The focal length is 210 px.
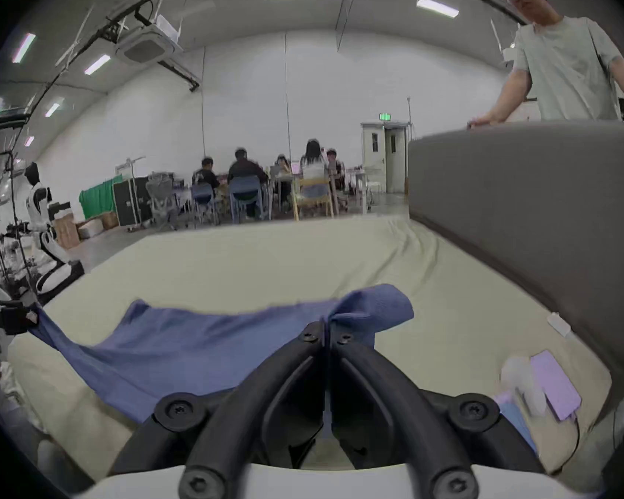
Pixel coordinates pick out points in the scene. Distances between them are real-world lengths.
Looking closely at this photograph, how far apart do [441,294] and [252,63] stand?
710.7cm

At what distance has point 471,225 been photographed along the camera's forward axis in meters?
0.663

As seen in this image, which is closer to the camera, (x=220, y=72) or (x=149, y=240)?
(x=149, y=240)

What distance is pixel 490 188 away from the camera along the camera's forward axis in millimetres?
524

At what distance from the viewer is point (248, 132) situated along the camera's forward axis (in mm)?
5212

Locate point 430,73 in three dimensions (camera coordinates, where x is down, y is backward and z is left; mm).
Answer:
(-5726, -4487, -3756)

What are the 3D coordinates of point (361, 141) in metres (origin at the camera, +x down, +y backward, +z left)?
(-3.108, -5.417, -1.395)

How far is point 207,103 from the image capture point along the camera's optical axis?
4.789 metres

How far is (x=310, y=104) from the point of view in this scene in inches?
196.38

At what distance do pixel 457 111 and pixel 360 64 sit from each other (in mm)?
3669

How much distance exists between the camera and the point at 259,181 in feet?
9.878

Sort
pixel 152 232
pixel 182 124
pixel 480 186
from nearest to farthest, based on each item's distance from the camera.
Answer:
pixel 480 186 → pixel 152 232 → pixel 182 124

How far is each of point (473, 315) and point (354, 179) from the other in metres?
4.911

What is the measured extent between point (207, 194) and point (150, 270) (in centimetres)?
277.0

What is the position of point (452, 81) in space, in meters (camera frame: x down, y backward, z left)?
(-5.713, -4.531, -4.725)

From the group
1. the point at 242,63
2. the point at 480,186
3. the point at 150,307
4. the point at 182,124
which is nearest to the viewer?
the point at 150,307

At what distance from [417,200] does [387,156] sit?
5.771 meters

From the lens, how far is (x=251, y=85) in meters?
4.688

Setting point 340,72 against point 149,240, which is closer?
point 149,240

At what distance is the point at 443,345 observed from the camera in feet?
1.118

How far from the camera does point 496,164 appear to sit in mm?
470

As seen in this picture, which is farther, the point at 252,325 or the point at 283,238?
the point at 283,238

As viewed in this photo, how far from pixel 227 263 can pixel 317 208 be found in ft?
9.934
